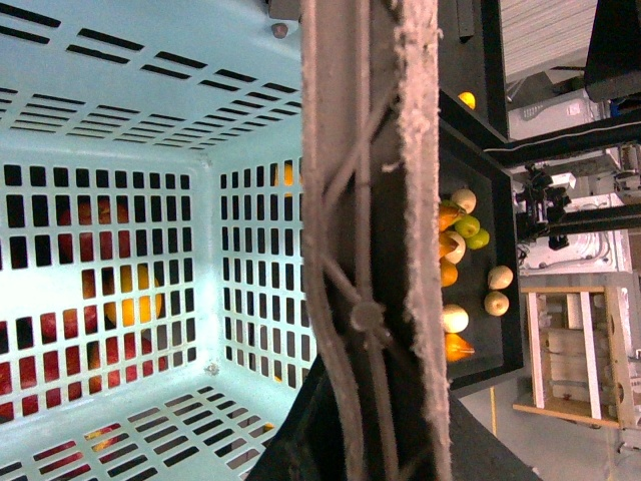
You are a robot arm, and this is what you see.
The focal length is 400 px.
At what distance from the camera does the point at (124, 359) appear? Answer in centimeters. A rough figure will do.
About 32 cm

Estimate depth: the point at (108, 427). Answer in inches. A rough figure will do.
About 12 in

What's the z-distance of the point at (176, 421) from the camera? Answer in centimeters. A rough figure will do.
About 31 cm

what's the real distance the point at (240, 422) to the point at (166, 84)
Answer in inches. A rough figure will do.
About 10 in

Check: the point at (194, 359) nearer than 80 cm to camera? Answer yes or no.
Yes

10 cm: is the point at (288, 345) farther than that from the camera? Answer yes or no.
Yes

